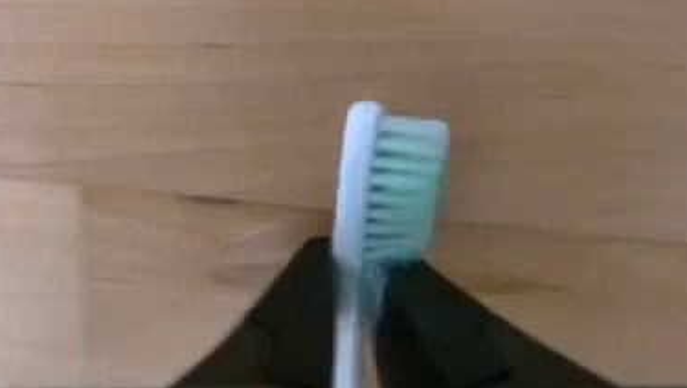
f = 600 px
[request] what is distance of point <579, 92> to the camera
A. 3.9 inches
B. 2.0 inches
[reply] A
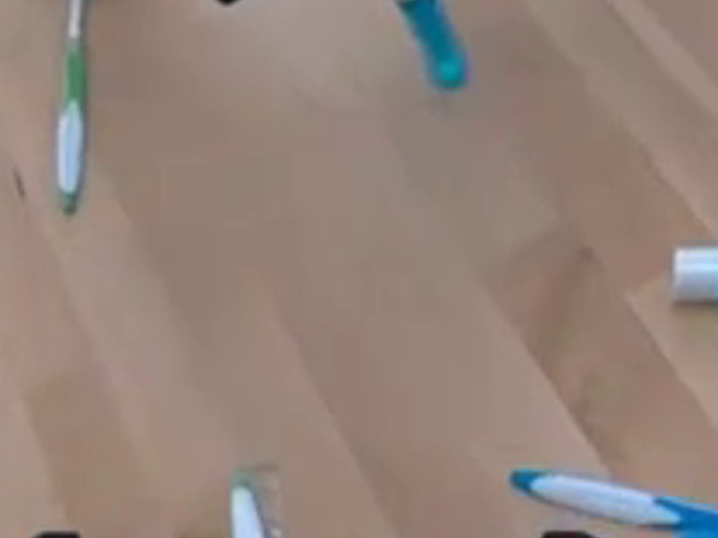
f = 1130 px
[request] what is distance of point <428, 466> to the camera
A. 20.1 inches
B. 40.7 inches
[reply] A
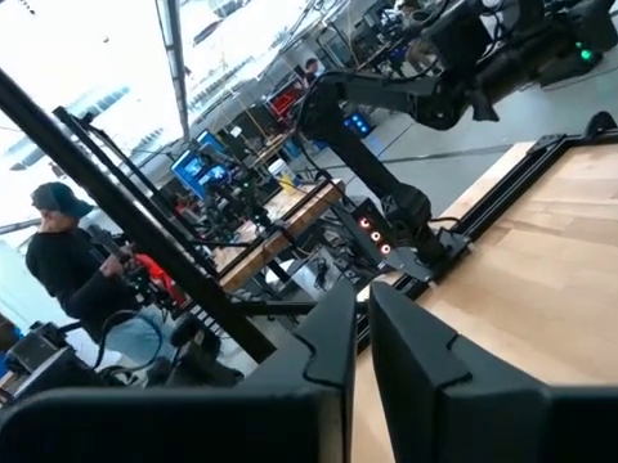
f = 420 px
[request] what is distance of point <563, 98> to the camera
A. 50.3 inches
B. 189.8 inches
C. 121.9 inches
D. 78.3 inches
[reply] C
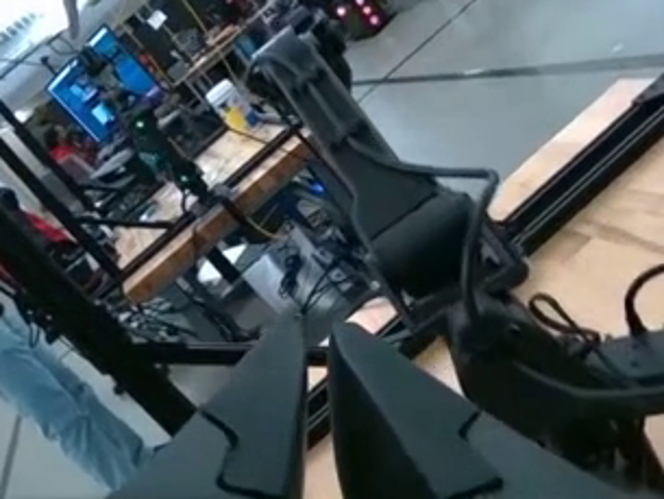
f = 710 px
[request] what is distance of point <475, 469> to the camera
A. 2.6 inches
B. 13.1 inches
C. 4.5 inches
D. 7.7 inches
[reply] A
